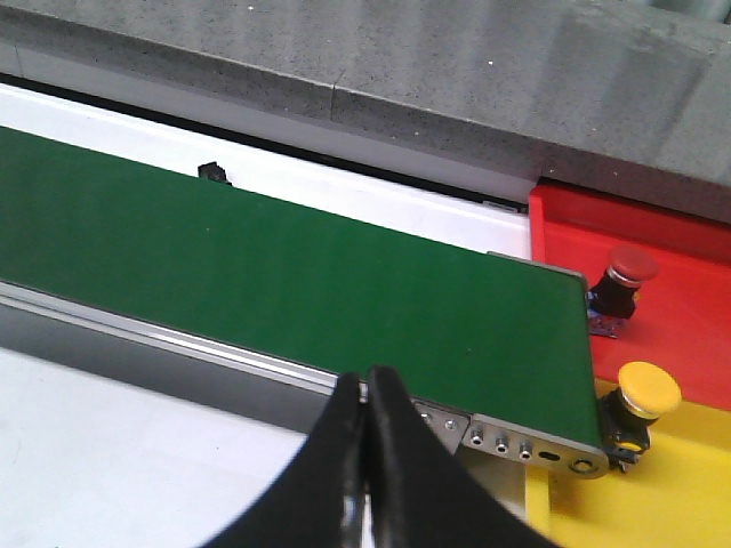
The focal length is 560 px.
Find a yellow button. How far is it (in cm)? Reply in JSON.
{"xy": [651, 391], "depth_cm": 34.5}
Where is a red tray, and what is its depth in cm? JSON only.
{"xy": [679, 330], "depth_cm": 50.1}
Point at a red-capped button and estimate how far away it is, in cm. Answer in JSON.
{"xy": [631, 262], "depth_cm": 44.3}
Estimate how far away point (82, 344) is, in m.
0.364
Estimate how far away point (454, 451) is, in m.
0.342
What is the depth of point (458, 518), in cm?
6.5
